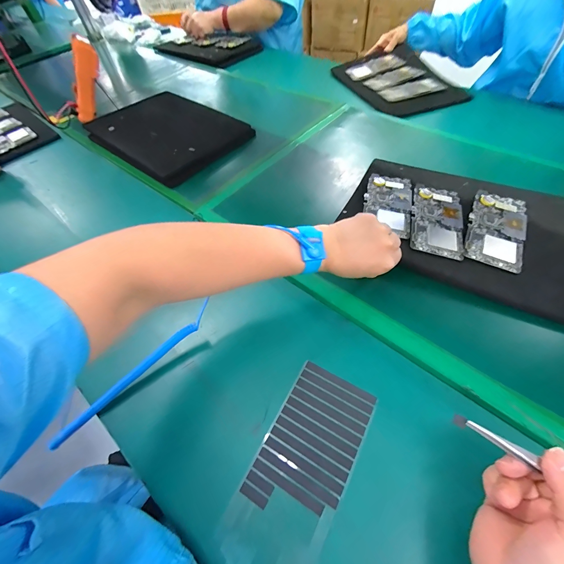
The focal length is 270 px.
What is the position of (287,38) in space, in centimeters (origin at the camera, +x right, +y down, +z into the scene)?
(2.0, -93.3, 104.5)

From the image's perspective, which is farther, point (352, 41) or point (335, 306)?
point (352, 41)

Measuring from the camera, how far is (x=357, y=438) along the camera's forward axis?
30.0cm

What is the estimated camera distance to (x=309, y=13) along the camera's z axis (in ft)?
4.139

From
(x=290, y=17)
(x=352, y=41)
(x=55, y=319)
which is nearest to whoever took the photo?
(x=55, y=319)

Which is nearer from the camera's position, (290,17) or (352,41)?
(290,17)

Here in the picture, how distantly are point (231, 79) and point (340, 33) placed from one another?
66.8cm

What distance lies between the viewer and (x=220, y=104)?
1.020m

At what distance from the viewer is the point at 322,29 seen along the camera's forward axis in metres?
1.278

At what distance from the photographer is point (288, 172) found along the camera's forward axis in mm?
573

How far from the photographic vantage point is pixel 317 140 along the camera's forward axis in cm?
62.1

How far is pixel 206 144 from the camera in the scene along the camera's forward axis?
0.597 meters

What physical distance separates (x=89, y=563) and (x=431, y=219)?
0.522m

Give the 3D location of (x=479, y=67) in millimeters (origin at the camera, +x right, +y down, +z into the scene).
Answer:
(639, -695, 883)

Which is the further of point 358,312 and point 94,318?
point 358,312

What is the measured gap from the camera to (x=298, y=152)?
59.9cm

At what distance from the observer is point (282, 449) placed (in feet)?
0.989

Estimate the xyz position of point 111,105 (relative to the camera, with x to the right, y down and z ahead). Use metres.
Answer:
(-0.529, -0.550, 0.848)

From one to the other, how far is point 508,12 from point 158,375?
3.391ft

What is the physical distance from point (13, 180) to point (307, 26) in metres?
1.369

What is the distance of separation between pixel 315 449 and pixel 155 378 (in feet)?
0.718

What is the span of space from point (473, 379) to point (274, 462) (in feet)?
0.796

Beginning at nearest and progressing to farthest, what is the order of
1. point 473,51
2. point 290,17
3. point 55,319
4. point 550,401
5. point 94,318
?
point 55,319, point 94,318, point 550,401, point 473,51, point 290,17
